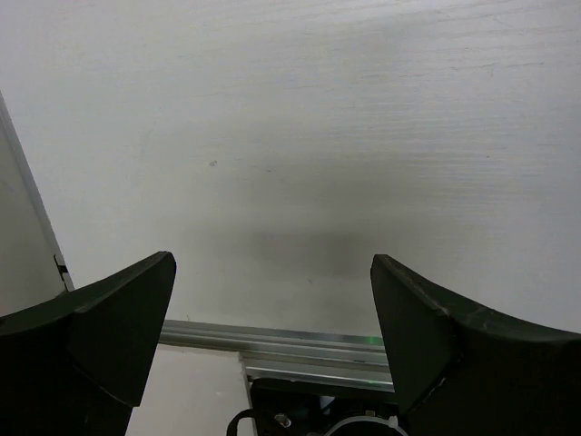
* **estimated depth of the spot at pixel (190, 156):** 24 cm
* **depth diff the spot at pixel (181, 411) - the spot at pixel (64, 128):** 9 cm
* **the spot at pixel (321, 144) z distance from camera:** 21 cm
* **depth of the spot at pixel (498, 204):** 20 cm
